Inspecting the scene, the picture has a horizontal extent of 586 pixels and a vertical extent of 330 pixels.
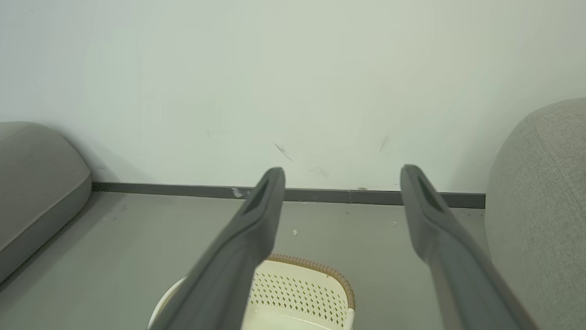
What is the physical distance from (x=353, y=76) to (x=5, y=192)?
978 millimetres

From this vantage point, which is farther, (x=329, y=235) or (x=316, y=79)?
(x=329, y=235)

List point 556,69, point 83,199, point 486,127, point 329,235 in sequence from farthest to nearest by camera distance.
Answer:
point 83,199, point 329,235, point 486,127, point 556,69

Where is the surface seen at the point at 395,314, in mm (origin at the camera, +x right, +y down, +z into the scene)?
(185, 271, 512)

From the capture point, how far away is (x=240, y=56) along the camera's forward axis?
0.608m

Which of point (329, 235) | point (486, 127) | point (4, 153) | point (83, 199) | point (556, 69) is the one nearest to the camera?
point (556, 69)

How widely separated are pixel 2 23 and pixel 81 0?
0.324 metres

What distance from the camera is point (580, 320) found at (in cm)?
18.3

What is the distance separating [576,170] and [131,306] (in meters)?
0.850

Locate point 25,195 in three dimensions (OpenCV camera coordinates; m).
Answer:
(-0.756, 0.088, 0.897)

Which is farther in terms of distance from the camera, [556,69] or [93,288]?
[93,288]

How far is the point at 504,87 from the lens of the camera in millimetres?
451

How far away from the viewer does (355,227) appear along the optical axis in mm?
703

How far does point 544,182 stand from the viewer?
273mm

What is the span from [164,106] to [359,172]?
520 mm

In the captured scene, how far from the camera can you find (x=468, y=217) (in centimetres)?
61.7

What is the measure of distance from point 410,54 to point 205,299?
0.513 metres

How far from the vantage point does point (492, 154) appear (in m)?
0.531

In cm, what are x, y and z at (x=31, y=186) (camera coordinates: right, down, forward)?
(-75.1, 6.3, 91.0)

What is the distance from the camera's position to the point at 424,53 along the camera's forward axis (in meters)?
0.467

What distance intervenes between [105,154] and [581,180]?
1185 millimetres

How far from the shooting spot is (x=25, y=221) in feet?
2.907

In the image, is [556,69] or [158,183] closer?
[556,69]
